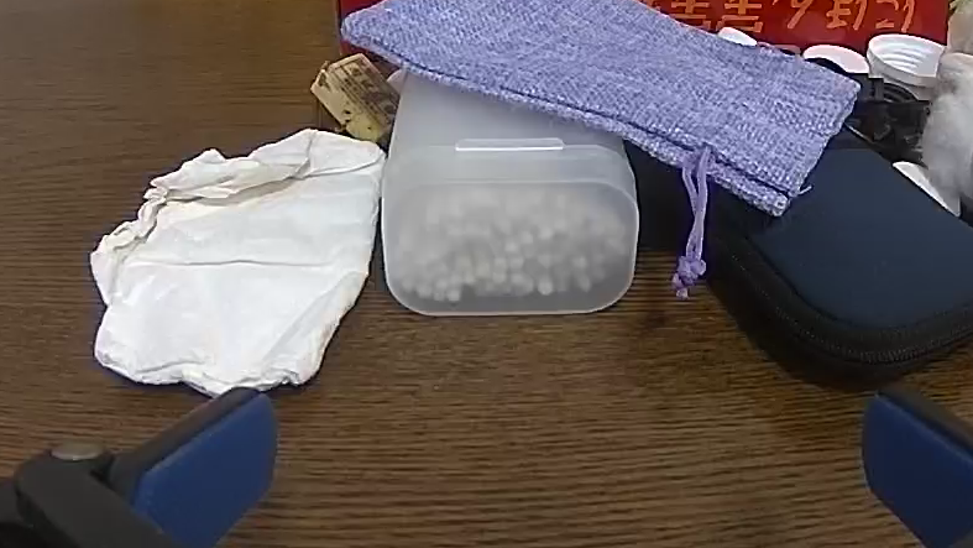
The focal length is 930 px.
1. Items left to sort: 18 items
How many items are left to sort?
18 items
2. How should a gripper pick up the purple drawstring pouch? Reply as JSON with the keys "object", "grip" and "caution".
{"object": "purple drawstring pouch", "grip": "pinch a fold of the fabric and lift slowly", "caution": "it rests on other items, so avoid dragging them along or snagging the cord"}
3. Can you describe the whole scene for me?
A wooden table holds a cluster of everyday items, with a crumpled white sheet on the left, a frosted container in the middle and a dark zippered case on the right. A purple fabric pouch lies across the top of the container and the case, and a red item with writing is behind them. The blue-padded jaws of a gripper show at the bottom corners.
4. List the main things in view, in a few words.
White crumpled sheet, translucent container, purple pouch, dark zippered case, white caps
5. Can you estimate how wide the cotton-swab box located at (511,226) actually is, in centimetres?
Around 6.4 cm across.
